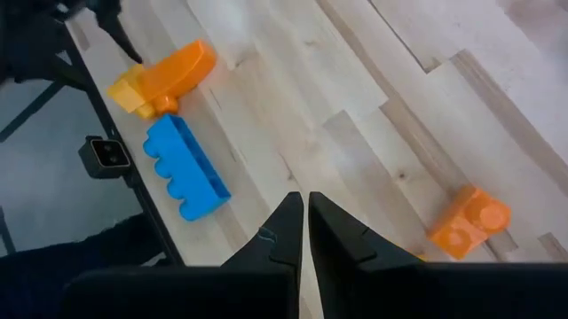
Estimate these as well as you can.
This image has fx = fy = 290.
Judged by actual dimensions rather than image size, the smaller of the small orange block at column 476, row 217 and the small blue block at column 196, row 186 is the small orange block.
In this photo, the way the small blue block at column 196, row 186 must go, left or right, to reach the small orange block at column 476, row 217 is right.
